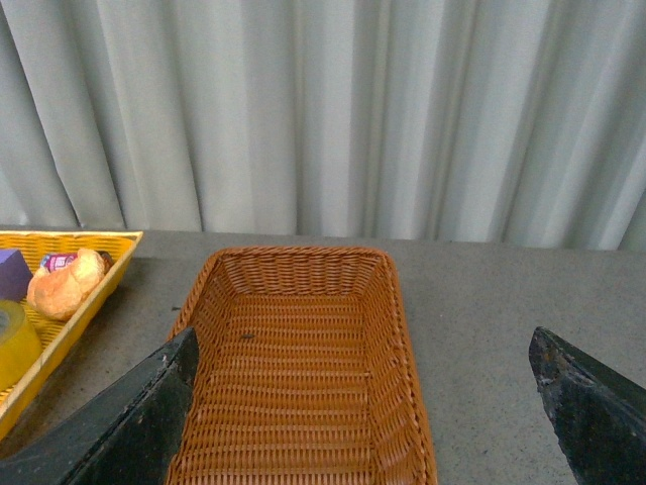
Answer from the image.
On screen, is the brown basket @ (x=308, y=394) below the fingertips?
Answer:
Yes.
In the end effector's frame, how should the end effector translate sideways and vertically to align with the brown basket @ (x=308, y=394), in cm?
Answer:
Shift 2.4 cm to the left and 26.7 cm down.
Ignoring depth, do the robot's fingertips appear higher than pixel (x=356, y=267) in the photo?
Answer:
No.
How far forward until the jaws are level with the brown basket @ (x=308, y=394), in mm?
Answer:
205 mm or so.
